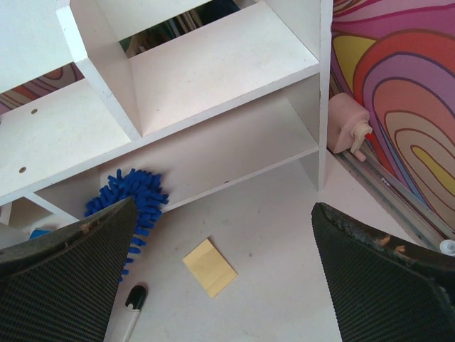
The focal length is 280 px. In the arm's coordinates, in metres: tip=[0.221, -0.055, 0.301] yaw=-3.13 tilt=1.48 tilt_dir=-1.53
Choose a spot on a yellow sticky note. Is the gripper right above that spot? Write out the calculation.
Yellow sticky note: pixel (207, 265)
Going straight down, the gripper lands at: (282, 305)
Error right in the picture ≈ -0.108 m
Error up in the picture ≈ 0.059 m
Picture right, in the arm's axes = (cos(yaw), sin(yaw)) = (cos(-3.13), sin(-3.13)) = (-1.000, -0.012)
Picture up, in the arm's axes = (-sin(yaw), cos(yaw)) = (0.012, -1.000)
Move = error right × picture right + error up × picture up = -0.108 × (-1.000, -0.012) + 0.059 × (0.012, -1.000) = (0.109, -0.058) m
Target = tip + move = (0.221, -0.055) + (0.109, -0.058) = (0.330, -0.113) m
Length of the move = √(0.109² + (-0.058)²) = 0.123 m
Lined up (within 0.02 m)? 0.123 ≥ 0.02, so no
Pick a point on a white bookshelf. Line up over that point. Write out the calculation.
White bookshelf: pixel (222, 105)
Going straight down, the gripper lands at: (282, 305)
Error right in the picture ≈ -0.018 m
Error up in the picture ≈ 0.134 m
Picture right, in the arm's axes = (cos(yaw), sin(yaw)) = (cos(-3.13), sin(-3.13)) = (-1.000, -0.012)
Picture up, in the arm's axes = (-sin(yaw), cos(yaw)) = (0.012, -1.000)
Move = error right × picture right + error up × picture up = -0.018 × (-1.000, -0.012) + 0.134 × (0.012, -1.000) = (0.020, -0.134) m
Target = tip + move = (0.221, -0.055) + (0.020, -0.134) = (0.241, -0.189) m
Length of the move = √(0.020² + (-0.134)²) = 0.135 m
Lined up to begin with (within 0.02 m)? 0.135 ≥ 0.02, so no
